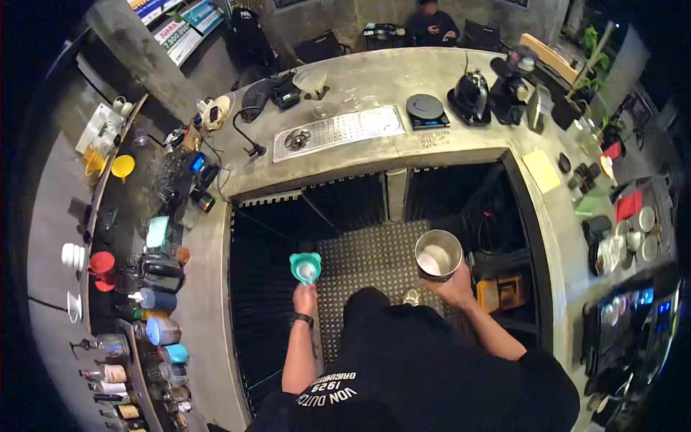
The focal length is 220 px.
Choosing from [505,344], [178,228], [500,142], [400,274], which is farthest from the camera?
[400,274]

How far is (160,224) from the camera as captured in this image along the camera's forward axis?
0.735m

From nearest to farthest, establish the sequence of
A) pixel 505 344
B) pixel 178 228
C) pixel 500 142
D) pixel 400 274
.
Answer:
pixel 505 344, pixel 500 142, pixel 178 228, pixel 400 274

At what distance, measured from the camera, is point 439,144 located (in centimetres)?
71.1

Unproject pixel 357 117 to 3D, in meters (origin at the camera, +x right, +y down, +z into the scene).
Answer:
(0.018, -0.406, 0.793)

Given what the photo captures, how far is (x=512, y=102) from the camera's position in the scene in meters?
0.595

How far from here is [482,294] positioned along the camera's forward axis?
1075 mm

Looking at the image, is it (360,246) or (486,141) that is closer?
(486,141)

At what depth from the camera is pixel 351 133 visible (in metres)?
0.787

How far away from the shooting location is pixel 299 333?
1.670ft

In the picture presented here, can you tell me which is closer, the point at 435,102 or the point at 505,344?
the point at 505,344

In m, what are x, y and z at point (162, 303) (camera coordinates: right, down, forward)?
(-0.863, 0.368, 0.672)

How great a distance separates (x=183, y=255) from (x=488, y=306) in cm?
155.6

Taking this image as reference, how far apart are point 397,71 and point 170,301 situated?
58.97 inches

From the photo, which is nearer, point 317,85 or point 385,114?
point 317,85

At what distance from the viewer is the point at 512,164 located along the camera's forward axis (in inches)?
26.59

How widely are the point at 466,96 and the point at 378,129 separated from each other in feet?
1.239

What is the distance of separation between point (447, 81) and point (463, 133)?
0.338m

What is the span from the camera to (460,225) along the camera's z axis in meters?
1.403

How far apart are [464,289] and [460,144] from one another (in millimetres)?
535

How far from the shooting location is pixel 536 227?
583 mm

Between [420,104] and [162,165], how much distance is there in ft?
4.392

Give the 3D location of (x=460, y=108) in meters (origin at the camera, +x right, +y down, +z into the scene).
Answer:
(0.423, -0.448, 0.713)
